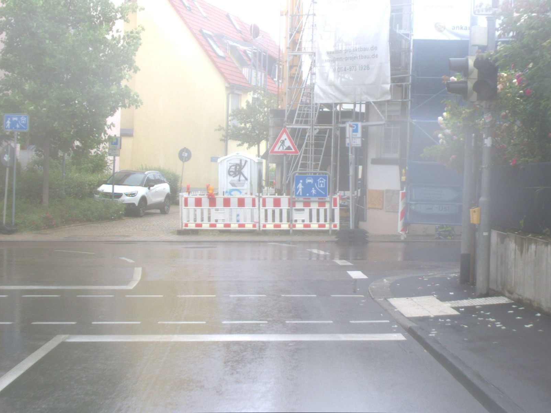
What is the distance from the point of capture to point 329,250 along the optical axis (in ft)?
85.1

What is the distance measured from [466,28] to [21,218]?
1349 centimetres

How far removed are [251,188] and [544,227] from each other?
19.8 m

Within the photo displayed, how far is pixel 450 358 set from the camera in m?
10.1

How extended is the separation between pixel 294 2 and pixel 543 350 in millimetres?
30143

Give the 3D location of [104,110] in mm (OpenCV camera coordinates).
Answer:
(-5283, -2926, 36423)

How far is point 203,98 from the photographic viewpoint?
57.6m

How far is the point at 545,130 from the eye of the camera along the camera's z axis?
47.8 feet

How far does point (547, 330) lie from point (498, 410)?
385 cm

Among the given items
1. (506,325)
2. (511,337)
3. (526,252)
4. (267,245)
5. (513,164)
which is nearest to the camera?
(511,337)

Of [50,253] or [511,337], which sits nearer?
[511,337]

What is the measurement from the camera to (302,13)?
3917cm

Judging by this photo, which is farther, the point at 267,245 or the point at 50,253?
the point at 50,253

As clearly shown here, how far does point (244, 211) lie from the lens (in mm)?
31933

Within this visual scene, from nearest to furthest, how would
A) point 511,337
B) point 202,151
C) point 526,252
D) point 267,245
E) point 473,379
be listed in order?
point 473,379 < point 511,337 < point 526,252 < point 267,245 < point 202,151

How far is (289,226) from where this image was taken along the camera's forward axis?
31.7 meters

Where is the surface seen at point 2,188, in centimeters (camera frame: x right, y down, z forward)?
(-812, -55, 3514)

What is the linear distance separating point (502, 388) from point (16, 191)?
94.4 ft

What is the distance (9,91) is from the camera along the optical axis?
116 ft

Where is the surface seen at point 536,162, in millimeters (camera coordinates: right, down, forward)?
(3080, -518, 13911)

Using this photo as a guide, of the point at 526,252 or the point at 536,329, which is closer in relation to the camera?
the point at 536,329

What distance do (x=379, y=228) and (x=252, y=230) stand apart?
351 centimetres

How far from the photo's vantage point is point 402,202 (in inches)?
1237
